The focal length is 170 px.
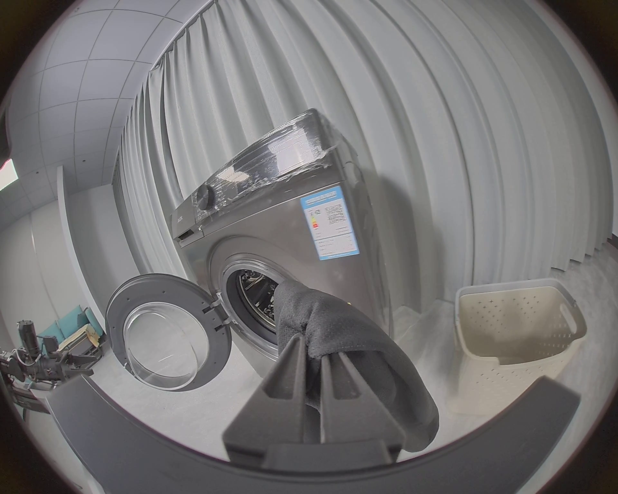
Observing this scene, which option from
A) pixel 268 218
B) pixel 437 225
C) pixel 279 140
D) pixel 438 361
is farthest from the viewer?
pixel 437 225

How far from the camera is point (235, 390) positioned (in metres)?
0.631

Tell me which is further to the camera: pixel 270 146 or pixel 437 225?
pixel 437 225

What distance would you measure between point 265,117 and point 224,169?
0.704 m

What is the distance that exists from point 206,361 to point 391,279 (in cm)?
89.0

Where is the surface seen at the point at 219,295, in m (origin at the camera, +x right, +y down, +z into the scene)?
(-0.308, 0.168, 0.513)

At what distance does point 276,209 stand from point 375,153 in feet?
2.031

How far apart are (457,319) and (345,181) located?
17.89 inches

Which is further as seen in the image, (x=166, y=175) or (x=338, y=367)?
(x=166, y=175)

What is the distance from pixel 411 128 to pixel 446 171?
0.243 m

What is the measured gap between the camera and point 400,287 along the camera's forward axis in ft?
2.745

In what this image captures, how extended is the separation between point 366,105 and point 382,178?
340 millimetres

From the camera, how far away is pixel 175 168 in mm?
1049

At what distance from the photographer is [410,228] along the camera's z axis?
2.173ft

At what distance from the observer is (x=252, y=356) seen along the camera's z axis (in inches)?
23.10

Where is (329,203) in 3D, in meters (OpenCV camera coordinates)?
(0.030, -0.065, 0.247)

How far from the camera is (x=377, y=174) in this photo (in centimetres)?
69.7

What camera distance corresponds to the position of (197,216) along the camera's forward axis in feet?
1.243

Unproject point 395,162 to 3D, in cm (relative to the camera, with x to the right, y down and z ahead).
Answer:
(35.0, -34.3, 59.9)

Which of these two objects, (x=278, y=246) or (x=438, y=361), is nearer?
(x=278, y=246)

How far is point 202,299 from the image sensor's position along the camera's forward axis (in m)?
0.466

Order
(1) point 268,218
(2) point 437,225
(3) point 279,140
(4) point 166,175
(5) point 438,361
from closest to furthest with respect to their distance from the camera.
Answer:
1. (3) point 279,140
2. (1) point 268,218
3. (5) point 438,361
4. (2) point 437,225
5. (4) point 166,175

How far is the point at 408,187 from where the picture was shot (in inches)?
23.55
